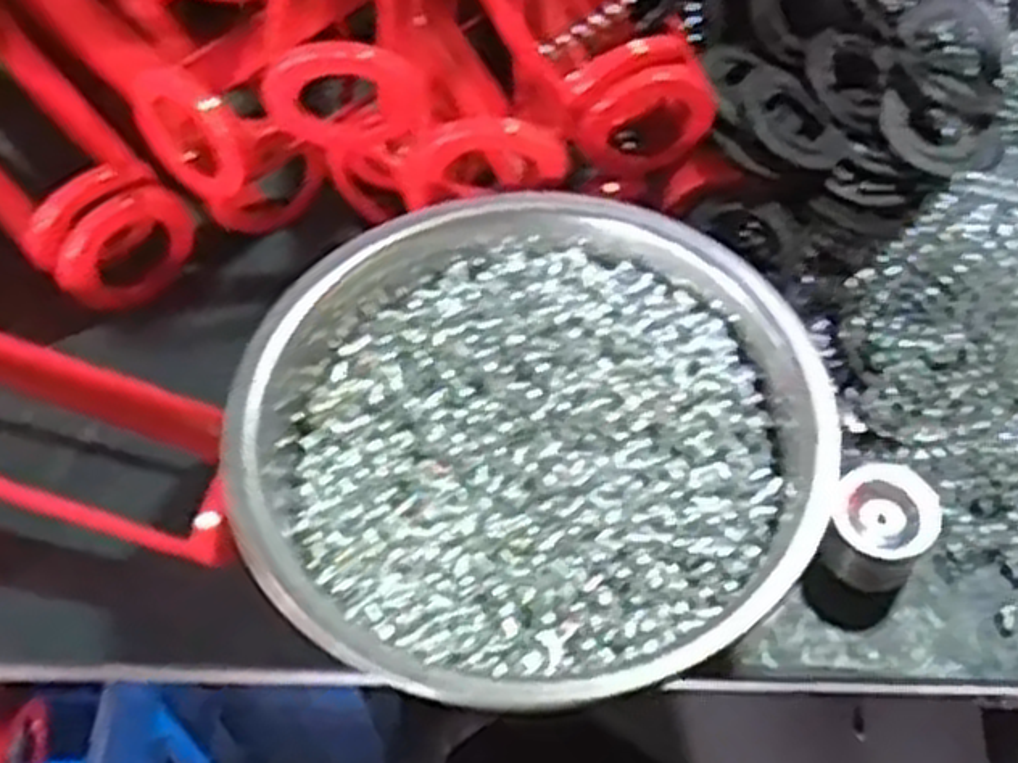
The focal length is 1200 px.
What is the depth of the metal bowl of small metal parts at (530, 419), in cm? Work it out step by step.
Opposite edges: (220, 452), (841, 452)
True size ~ 20.9 cm
Apparent size = 841 - 220 = 621 px
Distance = focal length * true size / apparent size = 1200 * 20.9 / 621 = 40.4 cm
